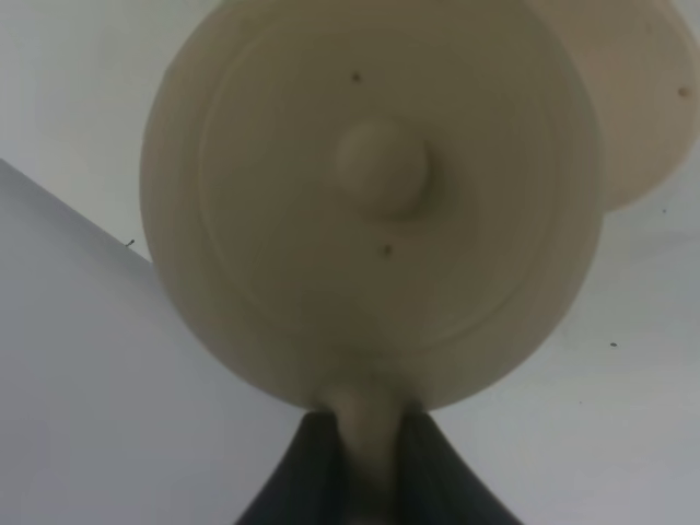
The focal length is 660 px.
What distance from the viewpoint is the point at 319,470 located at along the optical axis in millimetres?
95

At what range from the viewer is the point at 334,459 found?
0.329 ft

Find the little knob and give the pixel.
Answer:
[382,167]

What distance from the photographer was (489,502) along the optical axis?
88mm

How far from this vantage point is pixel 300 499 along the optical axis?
3.48 inches

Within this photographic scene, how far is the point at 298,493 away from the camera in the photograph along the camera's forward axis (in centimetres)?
9.0

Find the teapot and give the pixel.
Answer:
(372, 197)

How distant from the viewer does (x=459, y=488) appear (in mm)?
91
